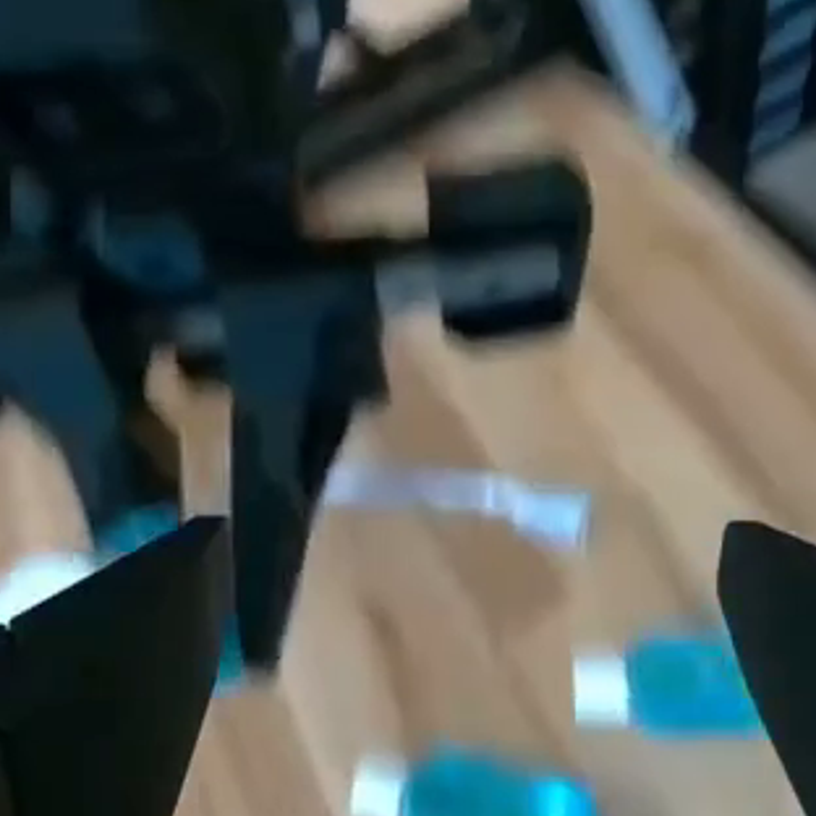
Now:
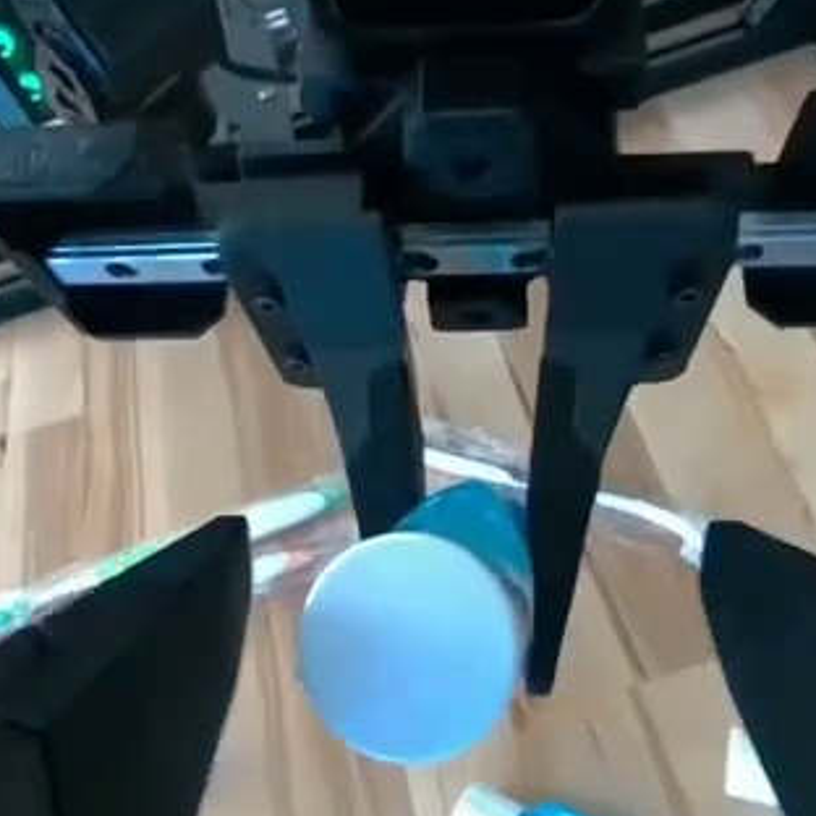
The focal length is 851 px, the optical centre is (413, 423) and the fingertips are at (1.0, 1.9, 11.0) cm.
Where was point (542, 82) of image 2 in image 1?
[205, 194]
